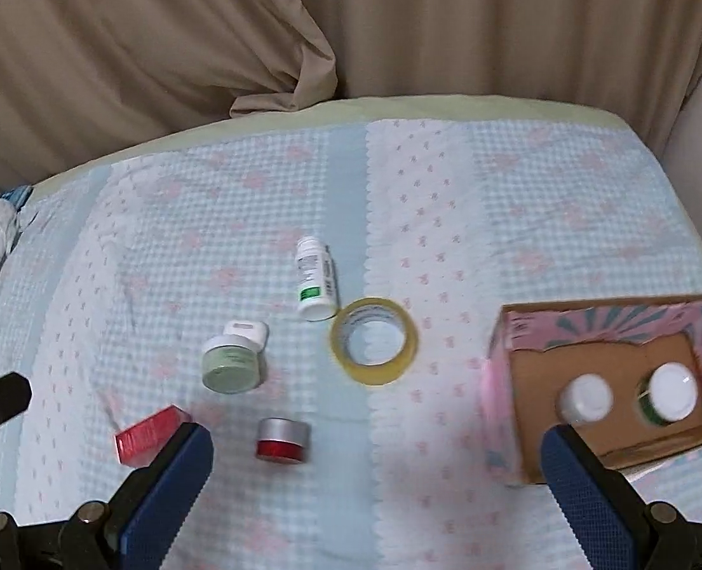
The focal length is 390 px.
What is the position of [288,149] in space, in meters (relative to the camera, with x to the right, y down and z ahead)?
(-0.111, -0.239, 0.655)

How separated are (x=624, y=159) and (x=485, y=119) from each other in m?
0.269

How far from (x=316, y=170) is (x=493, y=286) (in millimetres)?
334

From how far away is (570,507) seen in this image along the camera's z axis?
78 mm

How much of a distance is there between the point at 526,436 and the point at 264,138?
0.641 metres

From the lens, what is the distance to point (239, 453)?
39.6 centimetres

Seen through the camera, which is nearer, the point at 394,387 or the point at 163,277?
the point at 394,387

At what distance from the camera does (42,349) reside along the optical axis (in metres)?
0.510

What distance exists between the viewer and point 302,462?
382mm

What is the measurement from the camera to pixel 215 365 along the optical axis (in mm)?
401

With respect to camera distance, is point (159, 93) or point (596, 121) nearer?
point (596, 121)

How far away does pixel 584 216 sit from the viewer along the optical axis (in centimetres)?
49.8

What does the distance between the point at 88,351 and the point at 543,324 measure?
61.5 cm

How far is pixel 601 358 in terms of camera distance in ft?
1.265

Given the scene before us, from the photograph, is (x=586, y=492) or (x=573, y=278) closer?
(x=586, y=492)

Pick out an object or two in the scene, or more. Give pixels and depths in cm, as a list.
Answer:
- green jar (232,363): 40.3 cm
- light blue checked blanket (436,239): 51.1 cm
- yellow tape roll (373,349): 44.5 cm
- red box (147,434): 38.6 cm
- white bottle (317,286): 45.1 cm
- red-and-silver jar (281,440): 36.0 cm

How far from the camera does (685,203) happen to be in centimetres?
64.2

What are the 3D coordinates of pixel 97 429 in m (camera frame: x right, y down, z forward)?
(-0.351, 0.187, 0.424)
